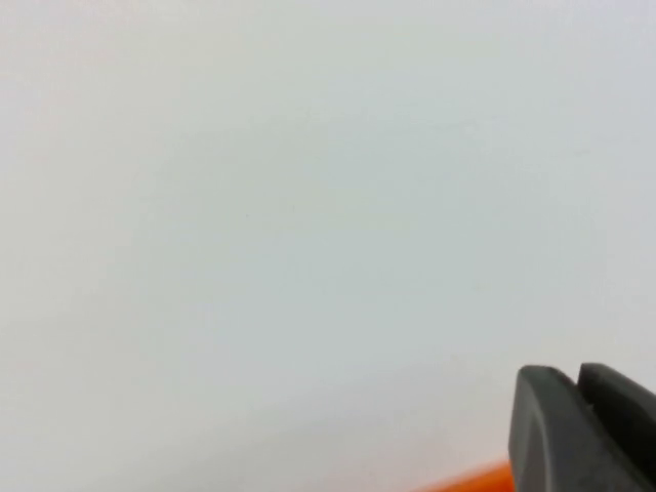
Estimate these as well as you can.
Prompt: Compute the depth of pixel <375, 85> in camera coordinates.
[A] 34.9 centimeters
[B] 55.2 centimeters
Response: A

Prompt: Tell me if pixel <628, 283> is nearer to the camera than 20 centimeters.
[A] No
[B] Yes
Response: A

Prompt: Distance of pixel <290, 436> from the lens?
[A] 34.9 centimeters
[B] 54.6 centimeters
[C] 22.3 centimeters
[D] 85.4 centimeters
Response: A

